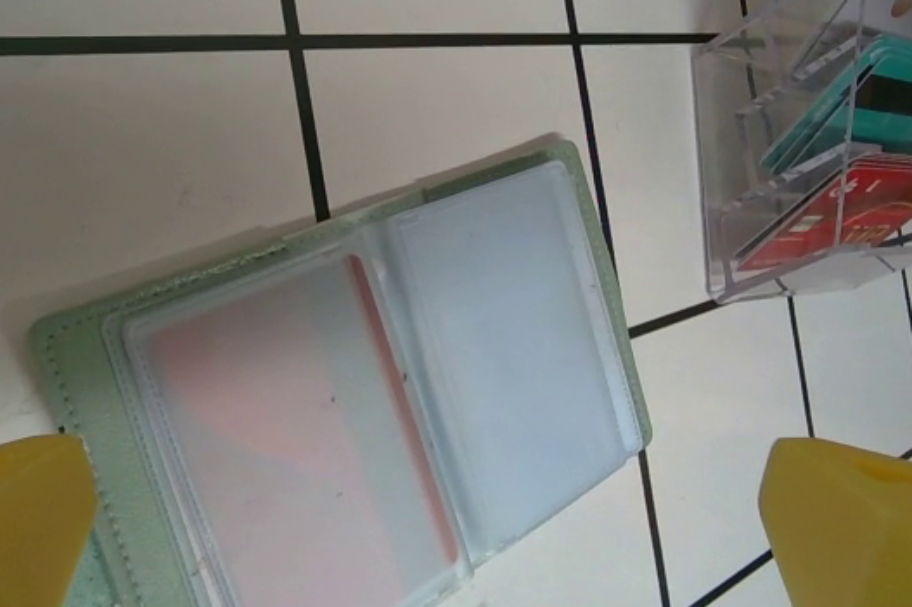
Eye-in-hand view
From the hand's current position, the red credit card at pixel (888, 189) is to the right.
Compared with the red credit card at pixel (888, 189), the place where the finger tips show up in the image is lower.
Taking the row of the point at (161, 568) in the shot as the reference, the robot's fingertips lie above it.
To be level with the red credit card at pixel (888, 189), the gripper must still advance 15 centimeters.
